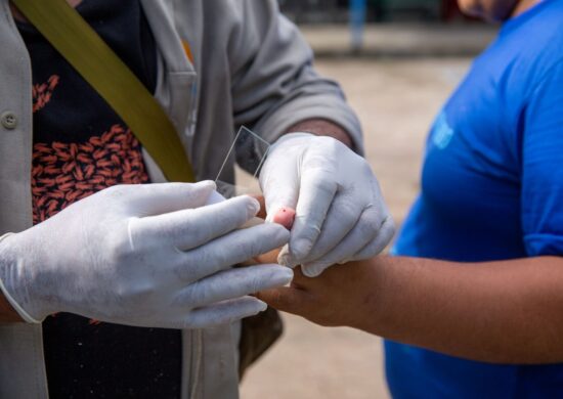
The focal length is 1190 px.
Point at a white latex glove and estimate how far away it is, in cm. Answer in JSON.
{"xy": [325, 202], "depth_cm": 88.2}
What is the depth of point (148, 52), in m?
1.042
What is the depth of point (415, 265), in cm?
99.8
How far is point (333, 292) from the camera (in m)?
0.962
